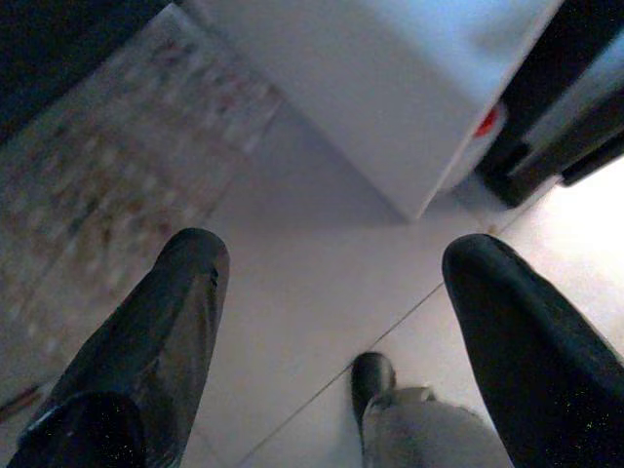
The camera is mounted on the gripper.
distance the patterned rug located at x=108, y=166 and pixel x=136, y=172 approx. 2.5in
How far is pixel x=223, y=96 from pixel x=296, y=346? approx. 18.9in
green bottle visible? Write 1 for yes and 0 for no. 0
